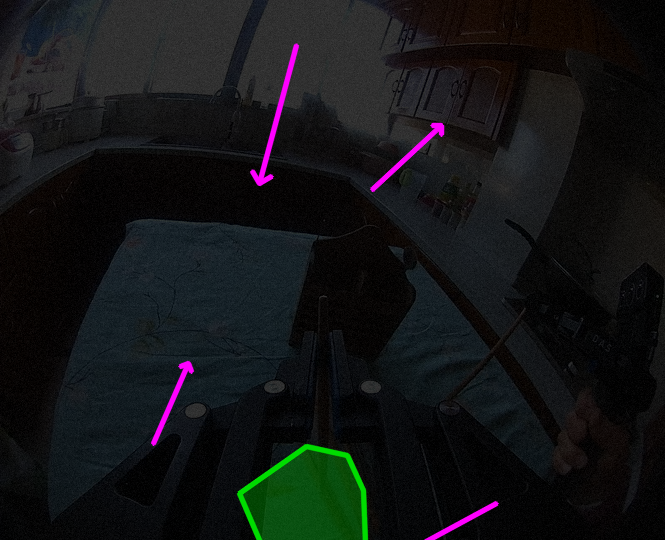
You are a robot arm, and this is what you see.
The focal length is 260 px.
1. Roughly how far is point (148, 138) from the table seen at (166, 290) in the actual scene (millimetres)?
1316
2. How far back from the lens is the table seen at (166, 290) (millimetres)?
368
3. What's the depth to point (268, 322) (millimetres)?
389
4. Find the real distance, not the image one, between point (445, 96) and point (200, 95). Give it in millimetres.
1581
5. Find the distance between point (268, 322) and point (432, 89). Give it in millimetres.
1446
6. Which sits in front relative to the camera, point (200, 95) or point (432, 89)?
point (432, 89)
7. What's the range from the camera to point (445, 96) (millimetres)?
955
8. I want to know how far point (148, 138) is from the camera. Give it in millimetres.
1096
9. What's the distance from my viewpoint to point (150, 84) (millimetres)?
1169
